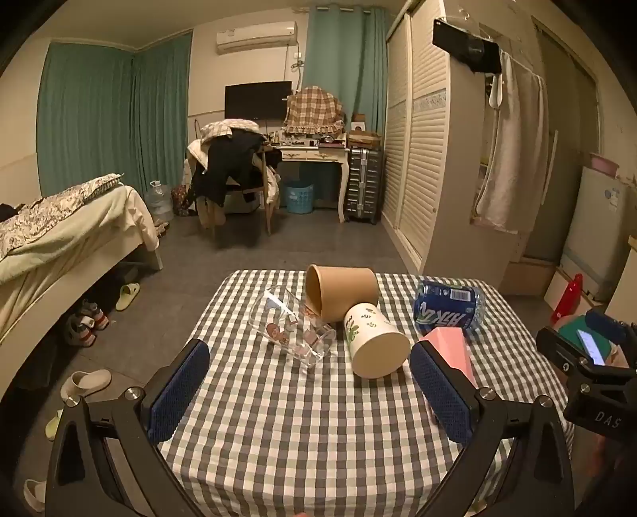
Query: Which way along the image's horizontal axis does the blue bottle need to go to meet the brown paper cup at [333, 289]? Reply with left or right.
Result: left
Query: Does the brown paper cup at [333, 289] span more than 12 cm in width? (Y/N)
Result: N
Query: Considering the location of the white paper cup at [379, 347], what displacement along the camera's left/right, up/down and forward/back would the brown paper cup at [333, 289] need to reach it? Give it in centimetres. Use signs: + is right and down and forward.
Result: (+4.5, +5.9, -6.5)
